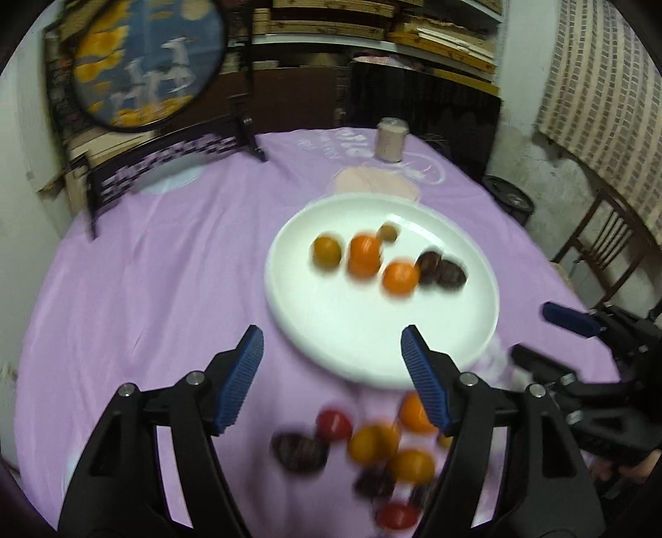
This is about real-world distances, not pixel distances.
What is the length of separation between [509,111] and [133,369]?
1.908m

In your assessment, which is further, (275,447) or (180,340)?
(180,340)

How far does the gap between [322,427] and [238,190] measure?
1.205 feet

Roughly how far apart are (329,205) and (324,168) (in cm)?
17.3

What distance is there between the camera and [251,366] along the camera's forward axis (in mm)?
98

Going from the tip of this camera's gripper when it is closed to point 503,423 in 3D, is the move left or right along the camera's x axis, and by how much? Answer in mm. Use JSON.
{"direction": "right", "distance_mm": 59}

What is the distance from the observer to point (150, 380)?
0.175 m

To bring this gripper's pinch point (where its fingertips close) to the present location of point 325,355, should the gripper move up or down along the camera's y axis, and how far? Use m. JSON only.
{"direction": "down", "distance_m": 0.037}

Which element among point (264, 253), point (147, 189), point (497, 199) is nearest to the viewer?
point (264, 253)

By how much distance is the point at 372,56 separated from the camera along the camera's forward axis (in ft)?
3.069

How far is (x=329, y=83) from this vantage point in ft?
3.113

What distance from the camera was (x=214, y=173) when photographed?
1.445 feet

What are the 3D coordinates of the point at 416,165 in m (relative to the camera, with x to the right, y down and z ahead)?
(0.187, -0.211, 0.507)

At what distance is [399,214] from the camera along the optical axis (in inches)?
13.52

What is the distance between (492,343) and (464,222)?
21.5 cm

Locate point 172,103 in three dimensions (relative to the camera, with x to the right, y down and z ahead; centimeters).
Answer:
(-28.8, -28.8, 32.7)

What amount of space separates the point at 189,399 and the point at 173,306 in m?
0.212

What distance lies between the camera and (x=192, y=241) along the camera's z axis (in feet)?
0.987

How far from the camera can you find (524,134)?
1057 millimetres

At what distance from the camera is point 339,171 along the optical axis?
458 millimetres

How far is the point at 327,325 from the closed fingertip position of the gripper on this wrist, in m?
0.108

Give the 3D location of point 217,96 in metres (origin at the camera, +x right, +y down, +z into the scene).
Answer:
(-0.498, -0.731, 0.866)

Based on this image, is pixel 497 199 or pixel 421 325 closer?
pixel 421 325

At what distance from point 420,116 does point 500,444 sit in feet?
4.305

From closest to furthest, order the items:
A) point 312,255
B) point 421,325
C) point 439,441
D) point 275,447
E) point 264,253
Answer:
point 275,447
point 439,441
point 421,325
point 312,255
point 264,253

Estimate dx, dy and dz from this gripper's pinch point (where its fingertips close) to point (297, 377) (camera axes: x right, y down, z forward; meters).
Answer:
(-0.029, 0.066, 0.075)

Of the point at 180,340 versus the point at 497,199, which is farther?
the point at 497,199
